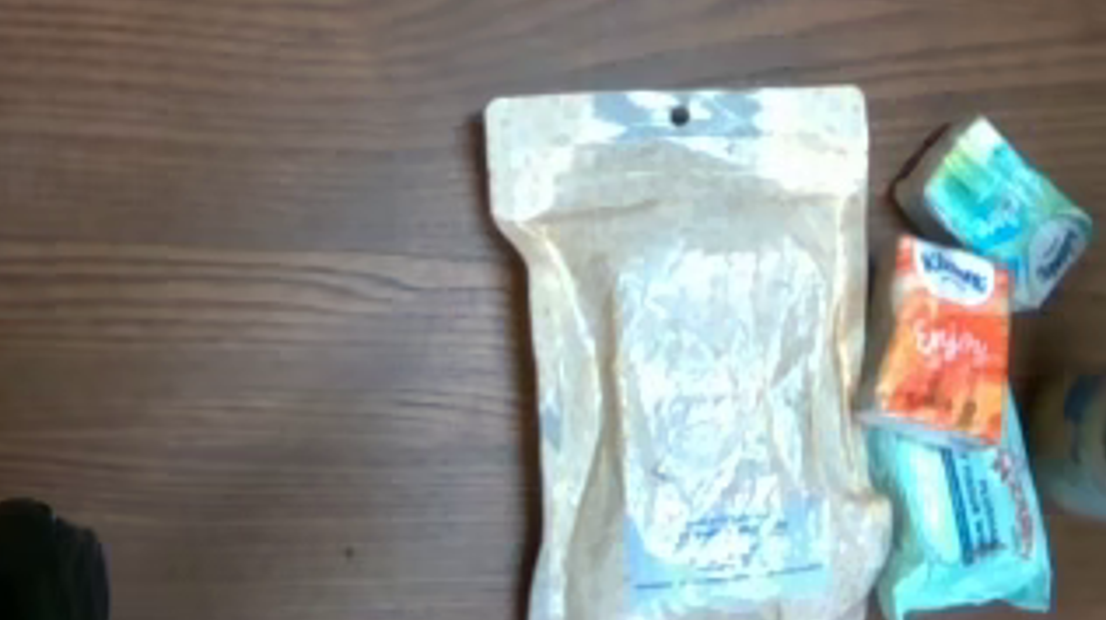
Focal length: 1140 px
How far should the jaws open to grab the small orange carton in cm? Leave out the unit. 5.1
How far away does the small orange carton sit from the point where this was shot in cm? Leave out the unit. 43.7
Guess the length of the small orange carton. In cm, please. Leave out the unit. 7.6
